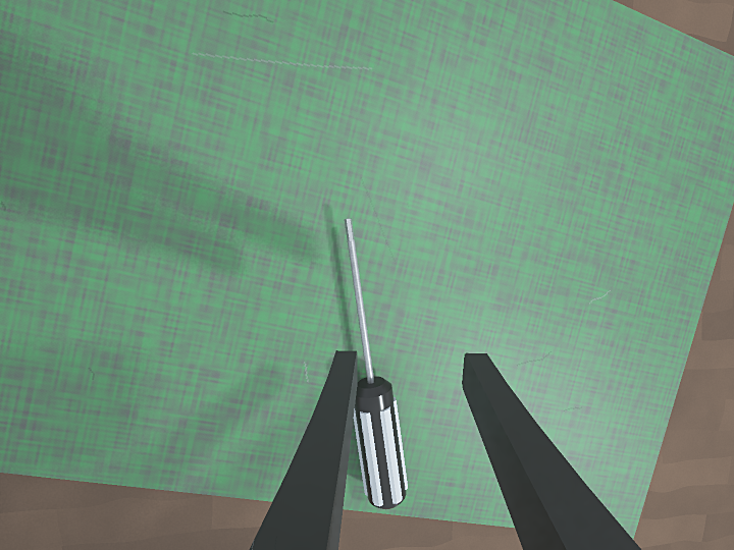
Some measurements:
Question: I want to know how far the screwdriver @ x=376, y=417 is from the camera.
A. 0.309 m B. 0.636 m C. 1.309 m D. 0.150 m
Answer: D

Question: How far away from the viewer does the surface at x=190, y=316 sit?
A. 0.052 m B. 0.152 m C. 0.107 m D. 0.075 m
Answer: B

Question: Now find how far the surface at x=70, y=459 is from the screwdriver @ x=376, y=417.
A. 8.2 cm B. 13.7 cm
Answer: B

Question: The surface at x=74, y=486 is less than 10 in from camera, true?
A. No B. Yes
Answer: B

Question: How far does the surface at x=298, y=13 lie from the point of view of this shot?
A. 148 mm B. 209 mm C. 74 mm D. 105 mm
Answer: A

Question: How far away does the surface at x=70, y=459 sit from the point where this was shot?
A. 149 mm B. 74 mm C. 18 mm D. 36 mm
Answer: A

